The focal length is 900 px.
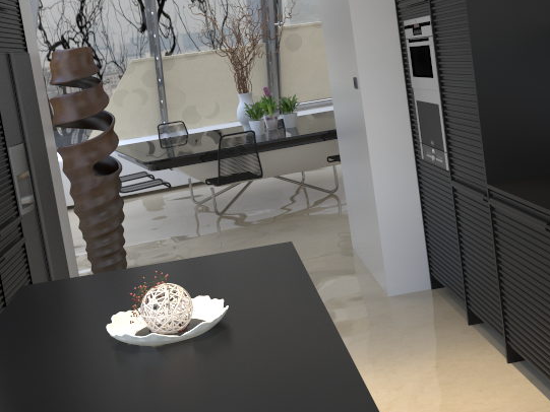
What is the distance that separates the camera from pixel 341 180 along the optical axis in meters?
10.6

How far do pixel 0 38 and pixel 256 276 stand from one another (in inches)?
126

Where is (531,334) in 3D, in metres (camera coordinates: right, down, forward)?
(1.09, 0.55, 3.81)

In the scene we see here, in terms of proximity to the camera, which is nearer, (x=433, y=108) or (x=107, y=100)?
(x=433, y=108)

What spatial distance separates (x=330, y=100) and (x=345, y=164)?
6174 millimetres

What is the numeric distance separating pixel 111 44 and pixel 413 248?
709 cm

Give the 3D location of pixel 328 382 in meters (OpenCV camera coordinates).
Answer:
(0.12, 0.38, 1.96)

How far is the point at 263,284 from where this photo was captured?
2.87 meters

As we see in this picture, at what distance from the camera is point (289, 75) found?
40.9 ft

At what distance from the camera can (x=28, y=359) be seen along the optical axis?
2468 millimetres

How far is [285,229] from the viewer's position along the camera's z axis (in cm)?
813

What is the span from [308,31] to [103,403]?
35.0 ft

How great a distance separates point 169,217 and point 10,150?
452cm

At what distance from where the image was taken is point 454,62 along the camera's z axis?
4.25 metres

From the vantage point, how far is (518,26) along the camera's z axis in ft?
12.9

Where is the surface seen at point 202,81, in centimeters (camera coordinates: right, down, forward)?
(-96, -167, 1208)

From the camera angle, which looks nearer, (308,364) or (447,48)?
(308,364)

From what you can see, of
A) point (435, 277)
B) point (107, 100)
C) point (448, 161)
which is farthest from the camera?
point (107, 100)

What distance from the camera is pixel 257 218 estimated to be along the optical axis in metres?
8.89

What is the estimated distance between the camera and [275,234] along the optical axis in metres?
7.97

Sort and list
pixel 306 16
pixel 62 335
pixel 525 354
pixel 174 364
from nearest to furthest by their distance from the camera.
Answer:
pixel 174 364
pixel 62 335
pixel 525 354
pixel 306 16

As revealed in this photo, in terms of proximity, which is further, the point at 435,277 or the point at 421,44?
the point at 435,277

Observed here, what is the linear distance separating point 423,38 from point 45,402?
127 inches
